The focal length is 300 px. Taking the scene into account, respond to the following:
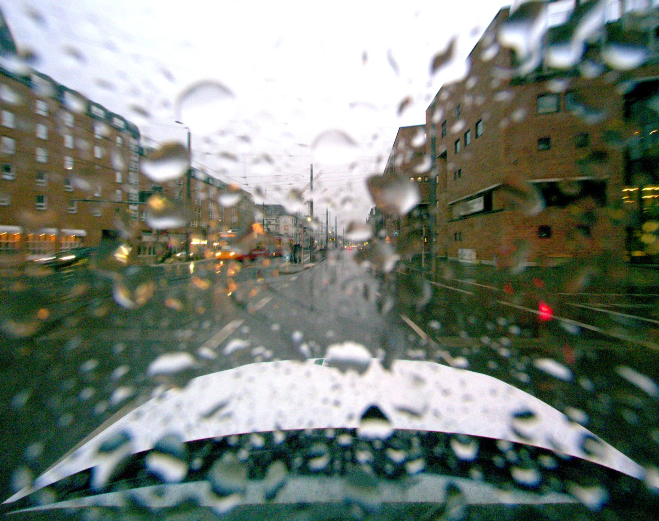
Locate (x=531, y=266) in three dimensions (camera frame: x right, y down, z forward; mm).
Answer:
(15377, 386, 22907)

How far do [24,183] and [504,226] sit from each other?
4929 cm

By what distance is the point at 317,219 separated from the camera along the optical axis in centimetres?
1795

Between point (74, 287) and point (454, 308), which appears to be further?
point (74, 287)

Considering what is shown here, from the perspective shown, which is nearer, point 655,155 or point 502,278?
point 502,278

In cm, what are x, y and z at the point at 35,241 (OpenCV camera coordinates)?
(-3416, -230, 3617)

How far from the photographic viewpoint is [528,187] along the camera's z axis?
963 inches

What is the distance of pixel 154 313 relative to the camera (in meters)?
6.95

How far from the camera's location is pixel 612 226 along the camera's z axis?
21.2 m

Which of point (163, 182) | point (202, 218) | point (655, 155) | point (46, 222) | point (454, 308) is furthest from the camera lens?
point (202, 218)

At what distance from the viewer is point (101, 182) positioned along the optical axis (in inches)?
1753

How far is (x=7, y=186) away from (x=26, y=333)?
4092 cm

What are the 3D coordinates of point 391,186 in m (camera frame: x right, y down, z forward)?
(13.82, -16.32, 66.54)

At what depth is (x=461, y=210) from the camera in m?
32.7

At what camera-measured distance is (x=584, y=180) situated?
854 inches

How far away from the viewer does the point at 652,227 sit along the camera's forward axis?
2038 centimetres

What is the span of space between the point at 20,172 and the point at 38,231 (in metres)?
6.63

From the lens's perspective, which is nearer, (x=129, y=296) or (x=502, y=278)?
(x=129, y=296)

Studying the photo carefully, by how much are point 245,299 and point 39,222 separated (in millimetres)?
42197

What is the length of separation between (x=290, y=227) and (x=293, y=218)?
549 mm

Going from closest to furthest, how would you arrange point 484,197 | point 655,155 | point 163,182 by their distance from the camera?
point 655,155 → point 484,197 → point 163,182

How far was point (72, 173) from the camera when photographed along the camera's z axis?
39.9m

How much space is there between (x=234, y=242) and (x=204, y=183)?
166ft
